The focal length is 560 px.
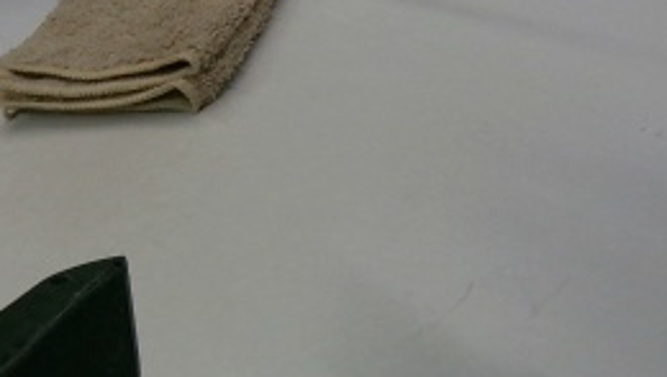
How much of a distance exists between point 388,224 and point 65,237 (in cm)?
12.6

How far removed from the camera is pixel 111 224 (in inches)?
8.34

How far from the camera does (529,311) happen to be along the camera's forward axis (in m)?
0.14

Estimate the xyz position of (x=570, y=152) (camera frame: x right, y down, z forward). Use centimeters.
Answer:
(7.6, -1.1, 17.6)

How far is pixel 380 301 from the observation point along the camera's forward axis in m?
0.16

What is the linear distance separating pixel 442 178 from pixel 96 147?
0.510 ft

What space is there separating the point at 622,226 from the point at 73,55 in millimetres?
250

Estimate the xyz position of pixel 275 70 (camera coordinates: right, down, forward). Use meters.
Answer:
(-0.025, -0.052, 0.253)

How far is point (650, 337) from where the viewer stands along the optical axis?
12.9 centimetres

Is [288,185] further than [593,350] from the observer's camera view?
Yes

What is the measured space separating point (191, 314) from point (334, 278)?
1.83 inches

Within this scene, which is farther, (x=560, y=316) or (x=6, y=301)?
(x=6, y=301)

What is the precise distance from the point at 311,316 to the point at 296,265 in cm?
2.0

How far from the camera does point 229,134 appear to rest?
23.0 cm

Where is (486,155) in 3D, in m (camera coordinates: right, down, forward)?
(0.051, -0.011, 0.185)

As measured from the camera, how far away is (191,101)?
243 millimetres

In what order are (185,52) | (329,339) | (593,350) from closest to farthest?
(593,350) → (329,339) → (185,52)

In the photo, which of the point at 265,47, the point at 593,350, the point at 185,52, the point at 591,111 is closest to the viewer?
the point at 593,350

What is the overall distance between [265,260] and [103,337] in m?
0.10

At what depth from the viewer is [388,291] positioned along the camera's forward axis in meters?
0.16

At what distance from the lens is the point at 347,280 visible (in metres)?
0.17

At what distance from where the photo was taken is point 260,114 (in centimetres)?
23.5

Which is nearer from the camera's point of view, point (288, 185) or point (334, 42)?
point (288, 185)
